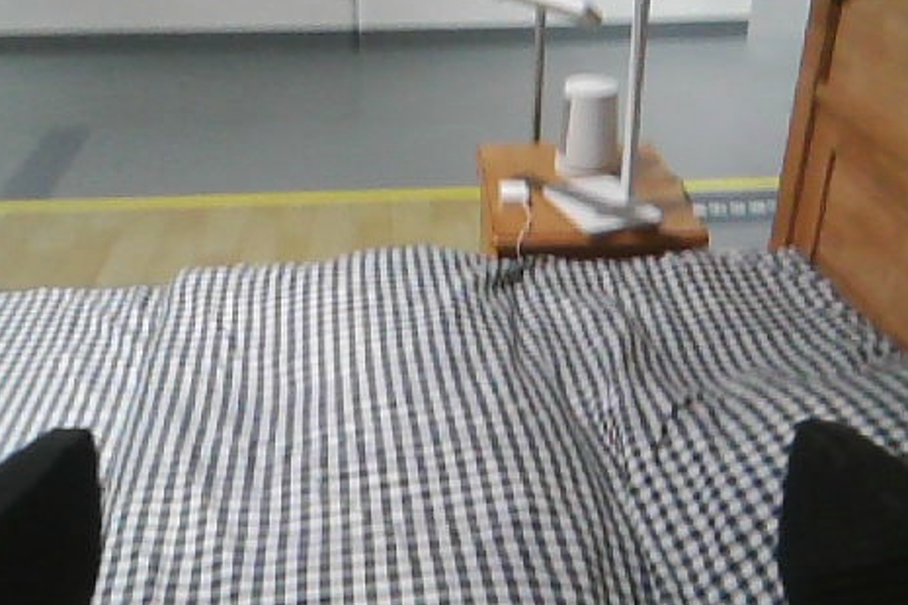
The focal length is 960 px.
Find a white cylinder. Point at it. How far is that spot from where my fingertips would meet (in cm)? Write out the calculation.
Where the fingertips would meet: at (451, 497), depth ≈ 12.0 cm
White cylinder: at (590, 94), depth ≈ 188.1 cm
Forward = object depth − fingertip depth = 188.1 − 12.0 = 176.1 cm
Right of the fingertips ≈ 27.2 cm
Down from the fingertips ≈ -34.7 cm
Distance = √(forward² + right² + down²) = √(176.1² + 27.2² + (-34.7)²) = 181.5 cm
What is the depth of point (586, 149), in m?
1.94
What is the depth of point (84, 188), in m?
3.17
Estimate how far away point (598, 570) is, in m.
0.92
